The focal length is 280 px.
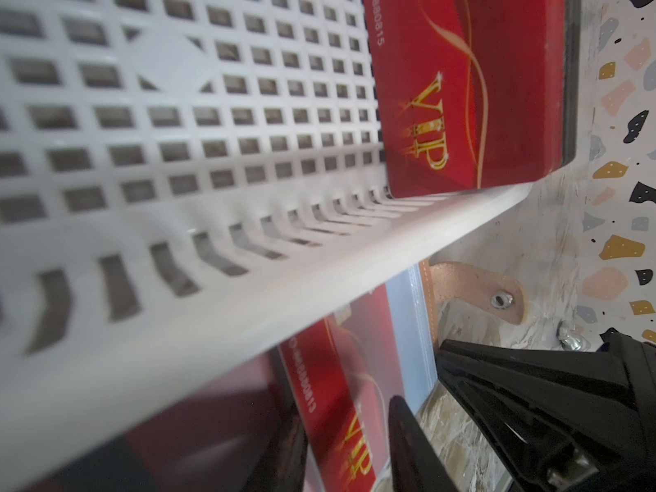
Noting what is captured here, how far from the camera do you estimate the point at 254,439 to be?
88 millimetres

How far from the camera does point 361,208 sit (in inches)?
4.34

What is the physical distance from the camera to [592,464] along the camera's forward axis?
100 millimetres

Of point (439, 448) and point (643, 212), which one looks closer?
point (439, 448)

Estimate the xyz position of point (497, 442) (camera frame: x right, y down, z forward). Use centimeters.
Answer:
(8.8, 9.5, 13.4)

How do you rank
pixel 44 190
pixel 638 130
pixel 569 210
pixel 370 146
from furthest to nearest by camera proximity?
pixel 638 130, pixel 569 210, pixel 370 146, pixel 44 190

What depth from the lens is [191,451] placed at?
0.255 ft

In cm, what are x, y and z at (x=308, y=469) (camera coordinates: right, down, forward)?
(-0.6, 6.9, 9.0)

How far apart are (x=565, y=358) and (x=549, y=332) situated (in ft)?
0.792

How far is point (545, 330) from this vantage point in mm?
301

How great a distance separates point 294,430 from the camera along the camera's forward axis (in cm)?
7.6

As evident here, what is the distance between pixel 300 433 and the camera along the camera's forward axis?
0.080 metres

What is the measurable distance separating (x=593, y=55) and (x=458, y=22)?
0.438 meters

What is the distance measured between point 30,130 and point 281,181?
0.170 feet

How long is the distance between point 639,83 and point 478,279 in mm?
538

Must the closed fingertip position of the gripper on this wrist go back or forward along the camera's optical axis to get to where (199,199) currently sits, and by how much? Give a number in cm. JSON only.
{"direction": "back", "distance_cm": 1.8}

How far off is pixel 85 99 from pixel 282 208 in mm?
48

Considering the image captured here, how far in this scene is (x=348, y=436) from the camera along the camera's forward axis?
0.100m

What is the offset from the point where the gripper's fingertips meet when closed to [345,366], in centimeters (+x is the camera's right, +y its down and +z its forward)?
(-0.1, -1.2, 0.6)

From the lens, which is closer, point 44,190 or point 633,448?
point 44,190

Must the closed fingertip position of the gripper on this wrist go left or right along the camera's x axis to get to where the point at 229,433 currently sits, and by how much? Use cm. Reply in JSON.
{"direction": "left", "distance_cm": 3.6}

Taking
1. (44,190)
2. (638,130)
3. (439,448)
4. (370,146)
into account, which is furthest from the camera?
(638,130)

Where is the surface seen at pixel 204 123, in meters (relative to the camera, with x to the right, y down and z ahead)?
(-0.031, -0.029, 0.074)

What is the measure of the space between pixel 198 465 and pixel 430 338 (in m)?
0.111

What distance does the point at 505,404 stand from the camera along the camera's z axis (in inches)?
5.26

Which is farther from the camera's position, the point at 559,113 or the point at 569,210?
the point at 569,210

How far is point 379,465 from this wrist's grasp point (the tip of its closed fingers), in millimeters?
43
